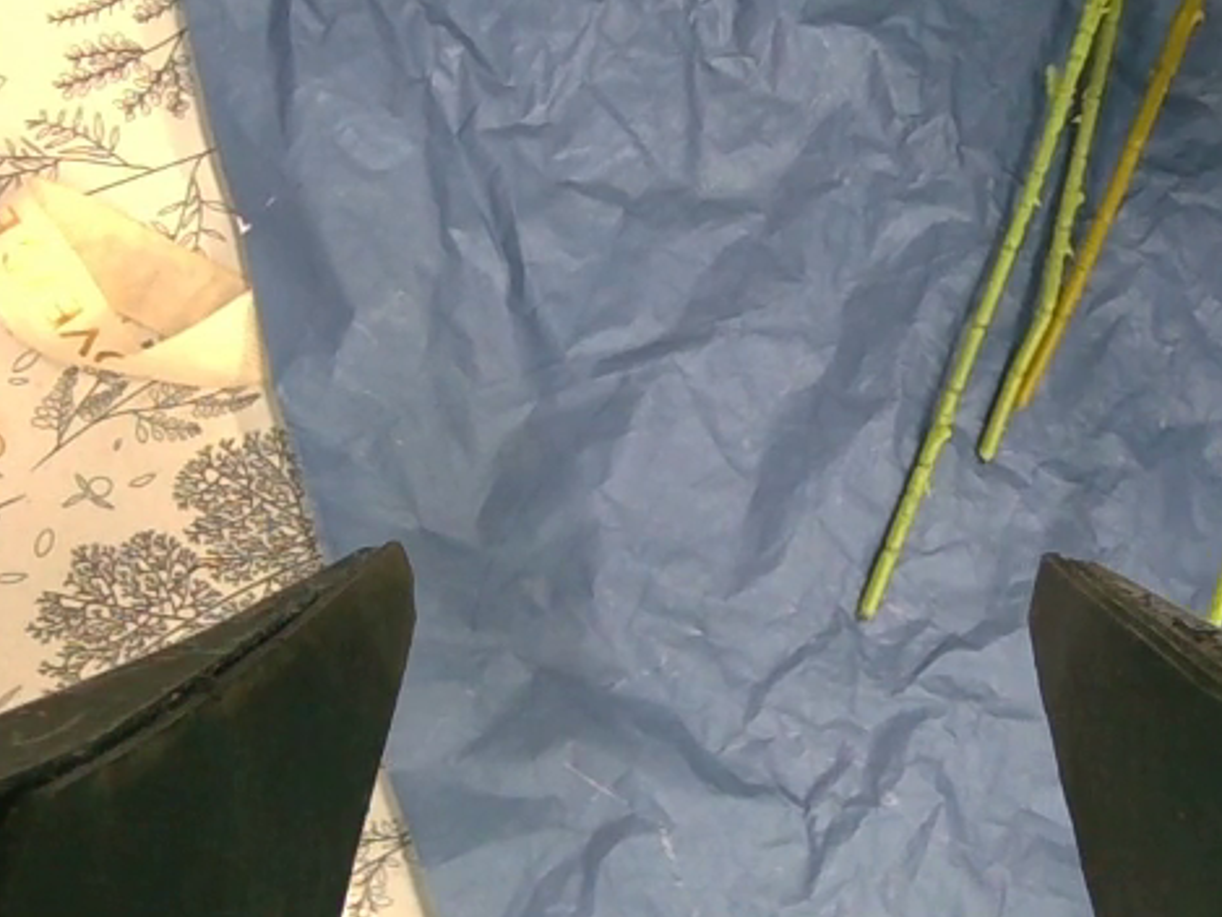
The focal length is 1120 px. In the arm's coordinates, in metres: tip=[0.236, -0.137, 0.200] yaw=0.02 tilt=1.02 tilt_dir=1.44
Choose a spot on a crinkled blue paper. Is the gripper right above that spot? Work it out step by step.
Crinkled blue paper: at (629, 48)
Going straight down, the gripper lands at: (579, 588)
Error right in the image ≈ 0.010 m
Error up in the image ≈ 0.163 m
Image right, in the arm's axes = (cos(yaw), sin(yaw)) = (cos(0.02), sin(0.02)) = (1.000, 0.020)
Image up, in the arm's axes = (-sin(yaw), cos(yaw)) = (-0.020, 1.000)
Move = error right × image right + error up × image up = 0.010 × (1.000, 0.020) + 0.163 × (-0.020, 1.000) = (0.007, 0.163) m
Target = tip + move = (0.236, -0.137) + (0.007, 0.163) = (0.243, 0.026) m
Length of the move = √(0.007² + 0.163²) = 0.163 m
Lined up (within 0.02 m)? 0.163 ≥ 0.02, so no
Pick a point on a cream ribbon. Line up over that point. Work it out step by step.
Cream ribbon: at (100, 290)
Going straight down, the gripper lands at: (579, 588)
Error right in the image ≈ -0.130 m
Error up in the image ≈ 0.078 m
Image right, in the arm's axes = (cos(yaw), sin(yaw)) = (cos(0.02), sin(0.02)) = (1.000, 0.020)
Image up, in the arm's axes = (-sin(yaw), cos(yaw)) = (-0.020, 1.000)
Move = error right × image right + error up × image up = -0.130 × (1.000, 0.020) + 0.078 × (-0.020, 1.000) = (-0.132, 0.075) m
Target = tip + move = (0.236, -0.137) + (-0.132, 0.075) = (0.104, -0.062) m
Length of the move = √((-0.132)² + 0.075²) = 0.152 m
Lined up already (within 0.02 m)? 0.152 ≥ 0.02, so no
